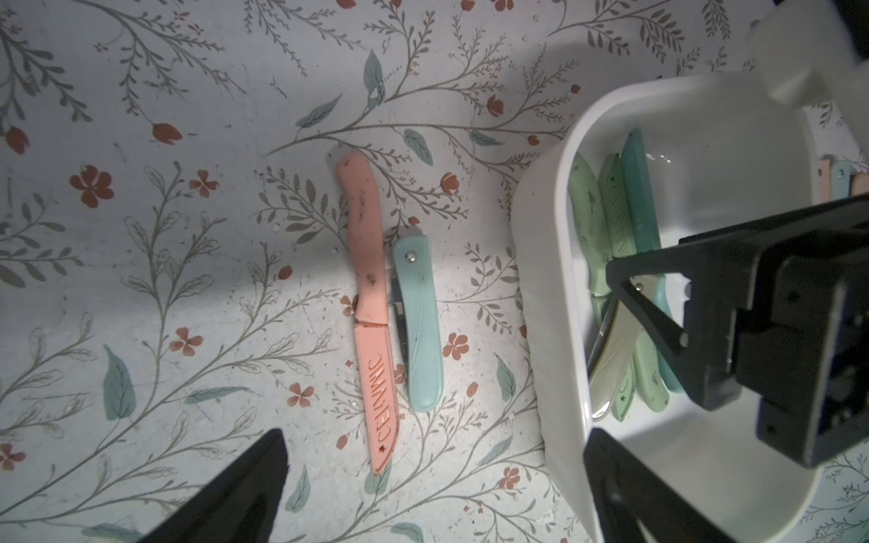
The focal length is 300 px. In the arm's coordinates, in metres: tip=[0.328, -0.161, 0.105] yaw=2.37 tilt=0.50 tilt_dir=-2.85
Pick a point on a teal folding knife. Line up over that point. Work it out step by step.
Teal folding knife: at (418, 329)
Going straight down, the gripper lands at: (397, 358)
Error right in the image ≈ 0.012 m
Error up in the image ≈ 0.017 m
Image right, in the arm's axes = (cos(yaw), sin(yaw)) = (cos(2.37), sin(2.37)) = (-0.717, 0.697)
Image up, in the arm's axes = (-sin(yaw), cos(yaw)) = (-0.697, -0.717)
Move = error right · image right + error up · image up = 0.012 · (-0.717, 0.697) + 0.017 · (-0.697, -0.717) = (-0.020, -0.004) m
New position = tip + move = (0.328, -0.161) + (-0.020, -0.004) = (0.308, -0.165) m
Distance to move = √((-0.020)² + (-0.004)²) = 0.02040 m
Lined up already (within 0.02 m)? 0.02040 ≥ 0.02, so no
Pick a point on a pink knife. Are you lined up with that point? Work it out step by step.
Pink knife: at (370, 306)
Going straight down, the gripper lands at: (397, 358)
Error right in the image ≈ -0.015 m
Error up in the image ≈ 0.030 m
Image right, in the arm's axes = (cos(yaw), sin(yaw)) = (cos(2.37), sin(2.37)) = (-0.717, 0.697)
Image up, in the arm's axes = (-sin(yaw), cos(yaw)) = (-0.697, -0.717)
Move = error right · image right + error up · image up = -0.015 · (-0.717, 0.697) + 0.030 · (-0.697, -0.717) = (-0.010, -0.032) m
New position = tip + move = (0.328, -0.161) + (-0.010, -0.032) = (0.318, -0.193) m
Distance to move = √((-0.010)² + (-0.032)²) = 0.034 m
Lined up (within 0.02 m)? 0.034 ≥ 0.02, so no
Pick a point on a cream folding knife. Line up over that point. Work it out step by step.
Cream folding knife: at (617, 348)
Going straight down, the gripper lands at: (397, 358)
Error right in the image ≈ 0.148 m
Error up in the image ≈ -0.004 m
Image right, in the arm's axes = (cos(yaw), sin(yaw)) = (cos(2.37), sin(2.37)) = (-0.717, 0.697)
Image up, in the arm's axes = (-sin(yaw), cos(yaw)) = (-0.697, -0.717)
Move = error right · image right + error up · image up = 0.148 · (-0.717, 0.697) + (-0.004) · (-0.697, -0.717) = (-0.103, 0.106) m
New position = tip + move = (0.328, -0.161) + (-0.103, 0.106) = (0.225, -0.055) m
Distance to move = √((-0.103)² + 0.106²) = 0.148 m
Lined up already (within 0.02 m)? 0.148 ≥ 0.02, so no
